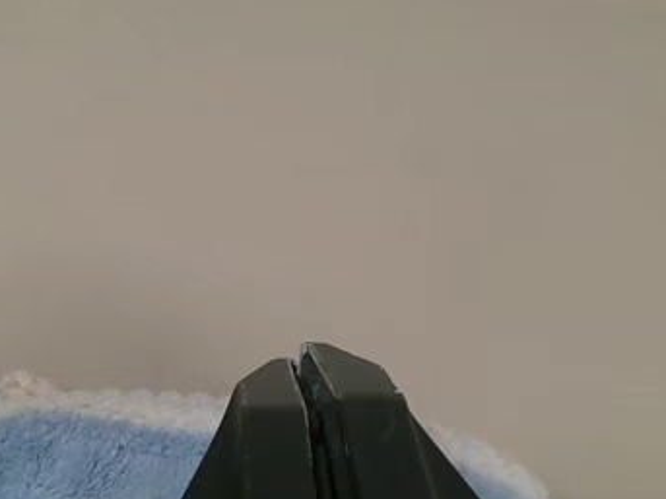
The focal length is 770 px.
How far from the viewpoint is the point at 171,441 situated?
0.400 feet

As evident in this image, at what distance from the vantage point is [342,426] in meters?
0.071

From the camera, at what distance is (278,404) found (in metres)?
0.076

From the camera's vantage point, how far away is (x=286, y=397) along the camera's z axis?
0.256ft

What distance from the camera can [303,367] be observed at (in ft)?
0.295

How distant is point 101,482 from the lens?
11.7 cm
